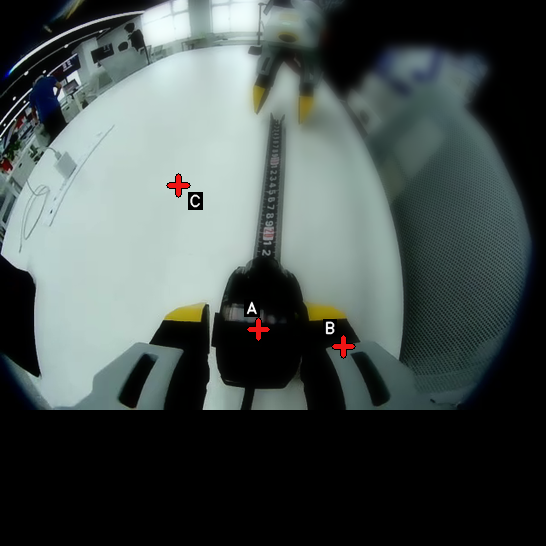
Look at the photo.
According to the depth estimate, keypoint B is 5.3 cm from the camera.
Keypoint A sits 6.6 cm from the camera.
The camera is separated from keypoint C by 21.2 cm.
